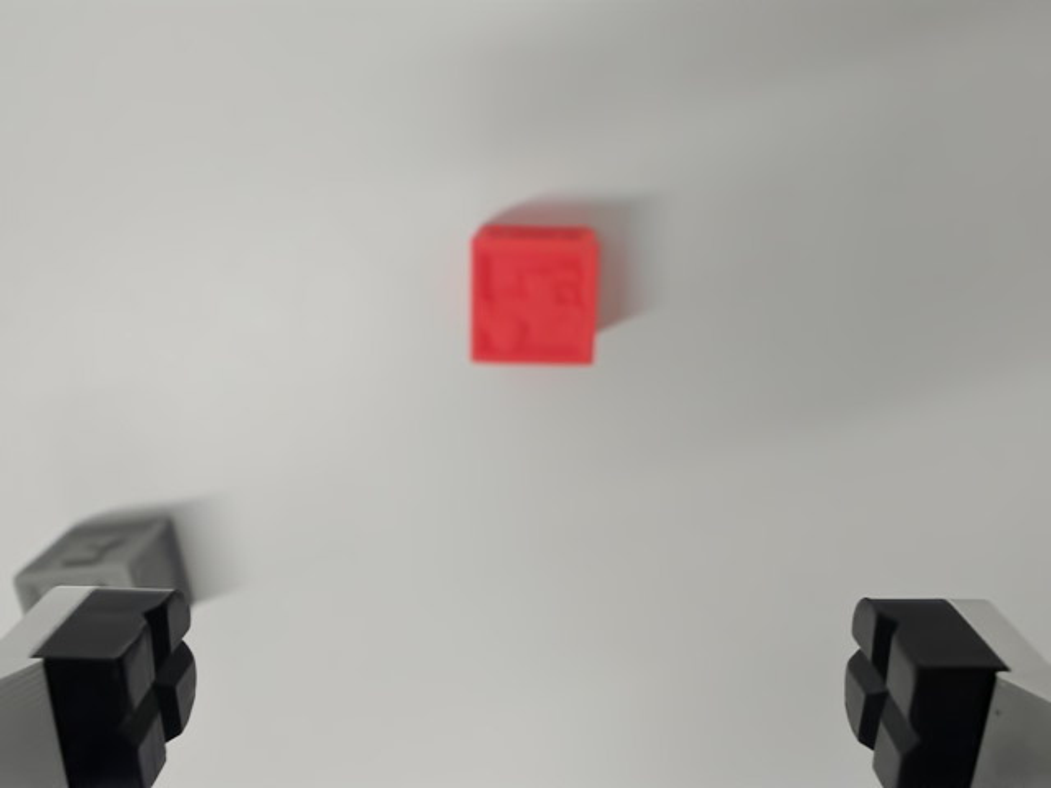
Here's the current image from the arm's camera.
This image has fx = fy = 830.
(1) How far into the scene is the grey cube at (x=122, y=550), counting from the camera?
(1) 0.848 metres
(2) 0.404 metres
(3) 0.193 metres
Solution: 2
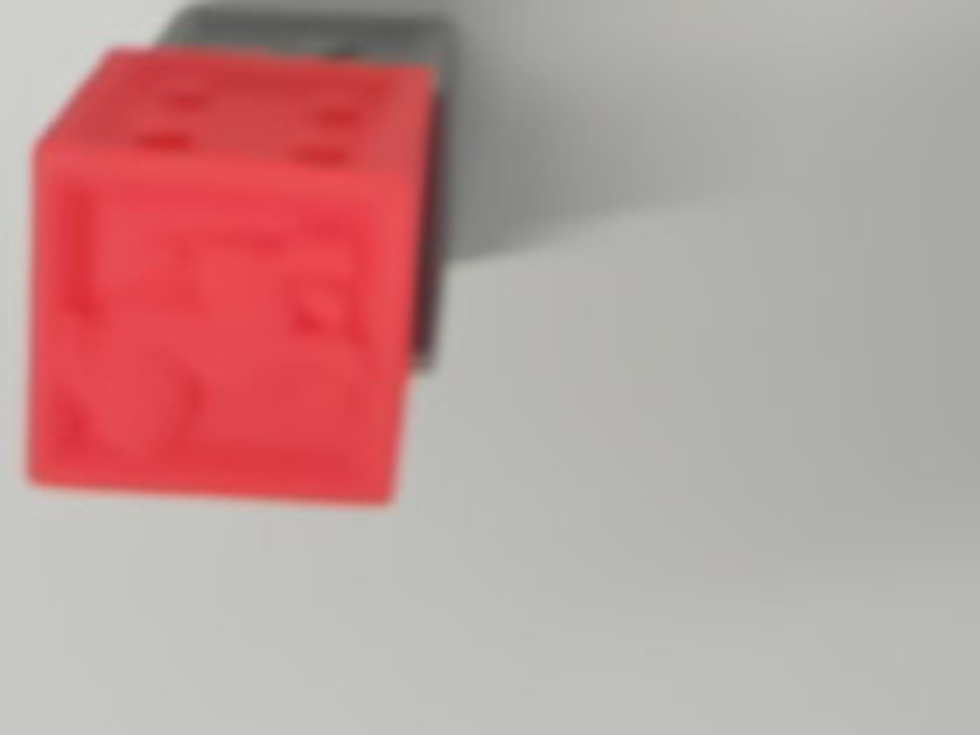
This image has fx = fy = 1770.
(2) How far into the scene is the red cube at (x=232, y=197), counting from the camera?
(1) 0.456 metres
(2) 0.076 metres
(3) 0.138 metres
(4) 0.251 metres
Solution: 4
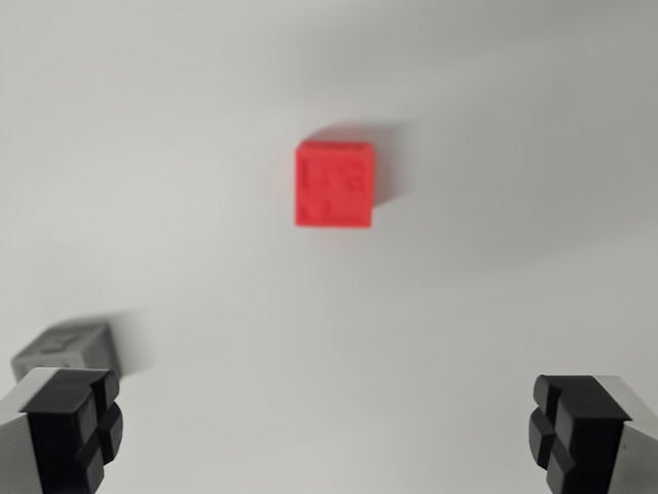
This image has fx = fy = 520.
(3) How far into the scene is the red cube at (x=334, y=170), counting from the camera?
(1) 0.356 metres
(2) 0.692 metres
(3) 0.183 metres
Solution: 1
